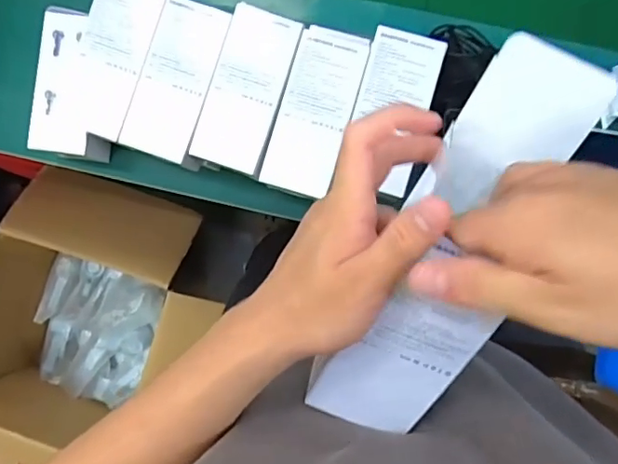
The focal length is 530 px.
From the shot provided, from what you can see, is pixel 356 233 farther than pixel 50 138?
No

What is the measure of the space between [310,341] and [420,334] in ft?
0.212

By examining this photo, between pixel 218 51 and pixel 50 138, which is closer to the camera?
pixel 218 51

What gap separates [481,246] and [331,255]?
7.4 cm

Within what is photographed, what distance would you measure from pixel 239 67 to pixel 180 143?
0.327ft

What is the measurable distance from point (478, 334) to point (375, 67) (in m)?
0.328

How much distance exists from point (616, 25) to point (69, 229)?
1.094m

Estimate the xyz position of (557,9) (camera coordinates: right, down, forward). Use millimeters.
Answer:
(340, -305, 733)

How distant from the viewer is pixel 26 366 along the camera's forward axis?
4.580 feet

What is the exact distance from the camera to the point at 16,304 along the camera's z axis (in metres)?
1.290

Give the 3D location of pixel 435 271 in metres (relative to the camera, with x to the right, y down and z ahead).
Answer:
(0.056, 0.017, 0.235)

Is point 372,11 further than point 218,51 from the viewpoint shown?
Yes

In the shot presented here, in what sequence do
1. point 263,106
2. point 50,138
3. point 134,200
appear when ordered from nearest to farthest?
point 263,106
point 50,138
point 134,200

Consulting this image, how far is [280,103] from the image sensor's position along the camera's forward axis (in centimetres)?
54.3

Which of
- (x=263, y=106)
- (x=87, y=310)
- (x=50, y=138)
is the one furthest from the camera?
(x=87, y=310)

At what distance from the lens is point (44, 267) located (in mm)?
1358

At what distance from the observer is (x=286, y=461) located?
285 mm

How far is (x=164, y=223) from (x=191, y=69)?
68.5cm

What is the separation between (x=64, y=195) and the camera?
117.6 centimetres

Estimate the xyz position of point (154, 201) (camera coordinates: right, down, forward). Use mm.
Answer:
(-349, -68, 1192)

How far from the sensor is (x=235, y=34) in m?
0.544

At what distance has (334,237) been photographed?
276mm

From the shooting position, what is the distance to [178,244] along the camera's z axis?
118.5cm
